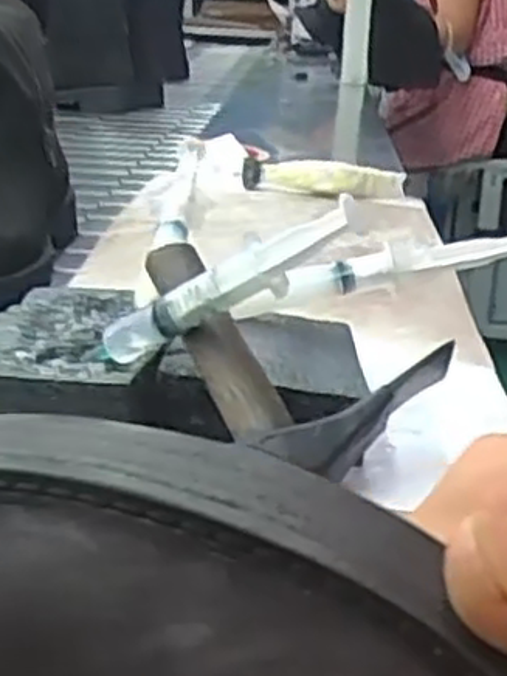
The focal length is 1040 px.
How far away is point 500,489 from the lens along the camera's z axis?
20.0 cm

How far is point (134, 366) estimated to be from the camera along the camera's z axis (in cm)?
42.5

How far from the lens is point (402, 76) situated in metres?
2.326

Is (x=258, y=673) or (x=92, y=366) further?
(x=92, y=366)

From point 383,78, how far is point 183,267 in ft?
6.420

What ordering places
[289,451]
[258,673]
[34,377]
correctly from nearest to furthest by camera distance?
[258,673], [289,451], [34,377]

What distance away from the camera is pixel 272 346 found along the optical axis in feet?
1.504

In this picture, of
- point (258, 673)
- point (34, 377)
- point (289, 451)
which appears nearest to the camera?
point (258, 673)

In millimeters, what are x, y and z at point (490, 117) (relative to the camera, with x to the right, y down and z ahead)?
(567, -526, 2485)

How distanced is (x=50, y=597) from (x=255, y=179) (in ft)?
2.622

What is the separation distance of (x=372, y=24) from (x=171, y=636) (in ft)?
7.076

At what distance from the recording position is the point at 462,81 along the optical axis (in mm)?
2452

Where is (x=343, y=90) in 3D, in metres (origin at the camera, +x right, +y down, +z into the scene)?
(0.183, -0.500, 2.125)

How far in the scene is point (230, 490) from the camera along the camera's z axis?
17.4cm

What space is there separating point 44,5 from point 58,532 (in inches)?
66.33

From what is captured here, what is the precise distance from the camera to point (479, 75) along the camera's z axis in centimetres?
241.6

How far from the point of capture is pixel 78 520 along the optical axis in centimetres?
17.7

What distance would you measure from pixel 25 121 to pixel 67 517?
28.33 inches

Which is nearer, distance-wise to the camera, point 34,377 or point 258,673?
point 258,673

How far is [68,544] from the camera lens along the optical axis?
172mm

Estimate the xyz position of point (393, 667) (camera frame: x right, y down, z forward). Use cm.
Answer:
(2.1, 5.0, 15.6)

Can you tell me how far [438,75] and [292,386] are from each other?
7.010 feet
